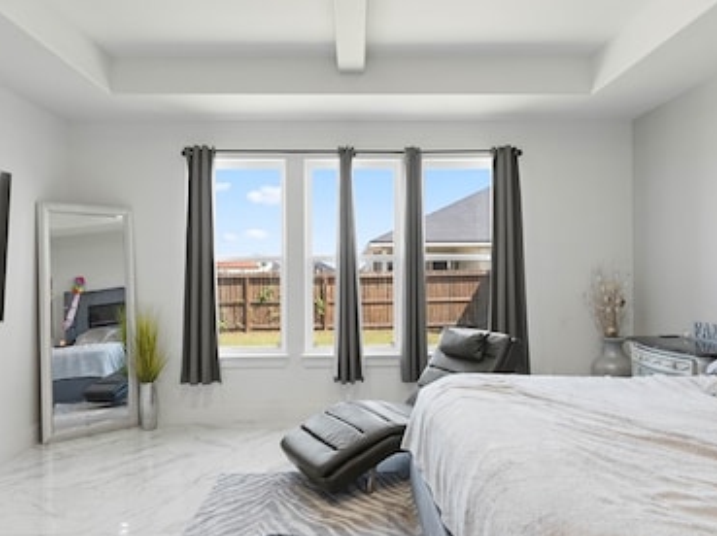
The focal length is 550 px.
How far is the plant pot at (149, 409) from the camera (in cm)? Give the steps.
Endpoints: (148, 382), (147, 430)
Physical size: about 38.3 cm
Apparent size = sqrt((148 - 147)^2 + (430 - 382)^2) = 48 px
Distance from the camera = focal length * physical size / apparent size = 550 * 38.3 / 48 = 438.9 cm
